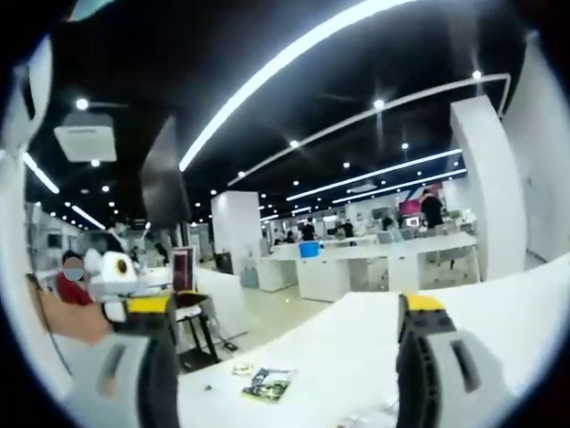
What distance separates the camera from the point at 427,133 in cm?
280.1

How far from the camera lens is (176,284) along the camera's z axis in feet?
2.490

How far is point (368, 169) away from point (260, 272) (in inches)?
148.00

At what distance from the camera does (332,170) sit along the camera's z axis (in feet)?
15.669

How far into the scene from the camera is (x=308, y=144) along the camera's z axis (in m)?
3.441

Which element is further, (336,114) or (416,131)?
(416,131)

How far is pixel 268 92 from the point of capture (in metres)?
2.041

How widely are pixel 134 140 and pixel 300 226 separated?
4.518m

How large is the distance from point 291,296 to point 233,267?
193.0 centimetres

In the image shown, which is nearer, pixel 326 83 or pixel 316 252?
pixel 326 83

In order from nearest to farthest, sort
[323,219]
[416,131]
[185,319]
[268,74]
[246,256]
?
[185,319], [268,74], [416,131], [246,256], [323,219]

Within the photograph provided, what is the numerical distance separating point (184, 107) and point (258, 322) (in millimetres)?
3024

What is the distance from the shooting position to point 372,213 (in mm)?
5466

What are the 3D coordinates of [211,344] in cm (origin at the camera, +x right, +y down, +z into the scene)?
(-36.7, 64.7, 73.7)

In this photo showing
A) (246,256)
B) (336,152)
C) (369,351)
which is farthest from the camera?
(246,256)

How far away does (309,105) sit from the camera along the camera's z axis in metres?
2.337

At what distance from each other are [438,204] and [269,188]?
14.664 ft

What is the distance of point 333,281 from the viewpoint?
265.4 cm

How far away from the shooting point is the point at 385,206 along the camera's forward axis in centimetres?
545.9

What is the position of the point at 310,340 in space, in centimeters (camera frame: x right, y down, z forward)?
(9.6, 49.3, 62.2)

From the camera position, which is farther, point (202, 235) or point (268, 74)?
point (202, 235)

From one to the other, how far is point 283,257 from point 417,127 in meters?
3.597

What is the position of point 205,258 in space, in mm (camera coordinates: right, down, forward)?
(-2158, 1211, 4819)
